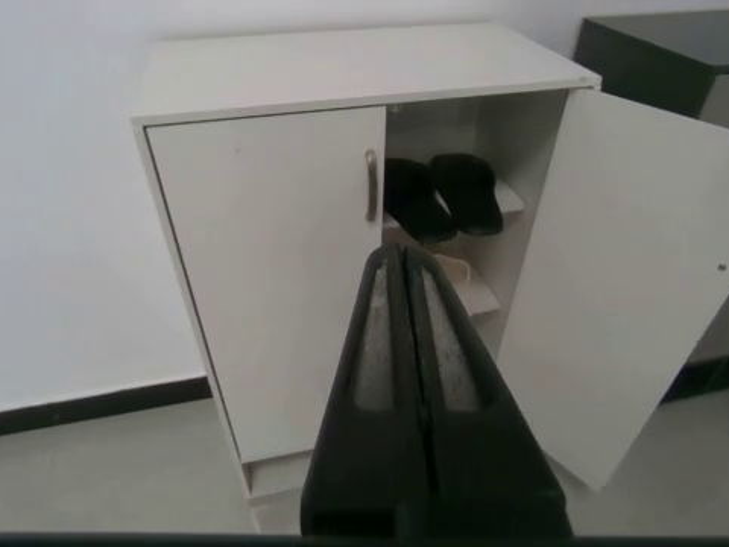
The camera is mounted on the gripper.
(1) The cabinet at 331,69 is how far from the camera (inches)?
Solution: 25.3 in
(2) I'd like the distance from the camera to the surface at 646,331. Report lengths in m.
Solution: 0.730 m
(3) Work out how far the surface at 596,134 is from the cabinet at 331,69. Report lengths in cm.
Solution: 35.7 cm
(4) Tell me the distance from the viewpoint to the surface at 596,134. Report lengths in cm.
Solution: 66.2 cm
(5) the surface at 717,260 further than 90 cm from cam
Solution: no
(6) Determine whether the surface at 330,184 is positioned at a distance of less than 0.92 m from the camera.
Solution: yes
